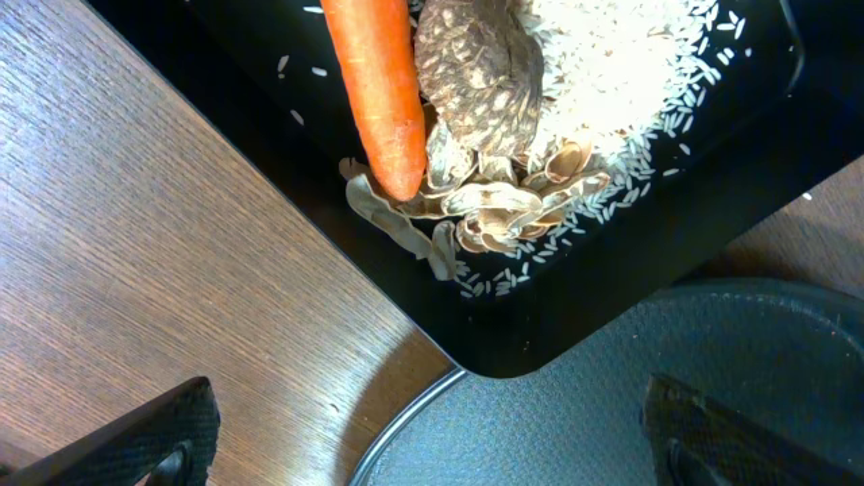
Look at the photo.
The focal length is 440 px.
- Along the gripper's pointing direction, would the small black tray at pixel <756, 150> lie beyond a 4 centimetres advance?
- Yes.
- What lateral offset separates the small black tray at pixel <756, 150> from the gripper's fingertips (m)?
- 0.12 metres right.
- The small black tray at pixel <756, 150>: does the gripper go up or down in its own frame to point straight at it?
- Up.
